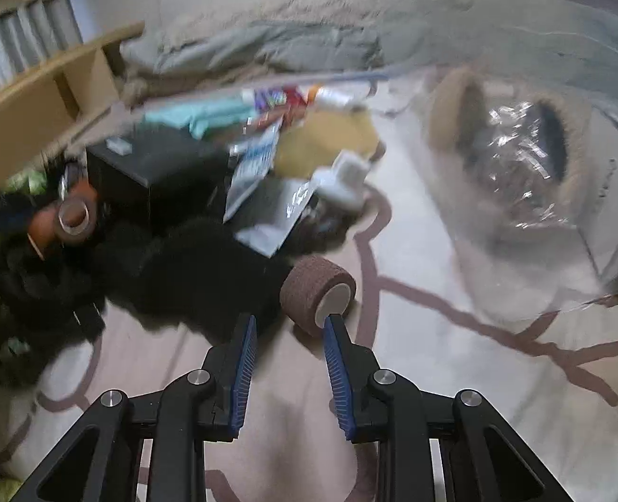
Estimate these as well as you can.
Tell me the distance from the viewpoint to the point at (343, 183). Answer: The point at (343, 183) is at a depth of 23.2cm.
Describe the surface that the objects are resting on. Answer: Pale fabric with brown branching lines
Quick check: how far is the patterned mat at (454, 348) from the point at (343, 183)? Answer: The point at (343, 183) lies at a distance from the patterned mat at (454, 348) of about 15.0cm.
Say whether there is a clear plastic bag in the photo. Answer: Yes, there is.
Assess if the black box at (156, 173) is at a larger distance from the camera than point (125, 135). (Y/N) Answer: N
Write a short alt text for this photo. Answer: A two-fingered gripper reaches toward a brown roll among assorted items on a patterned cloth.
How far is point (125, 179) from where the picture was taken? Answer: The z-distance from the camera to point (125, 179) is 18.7cm.
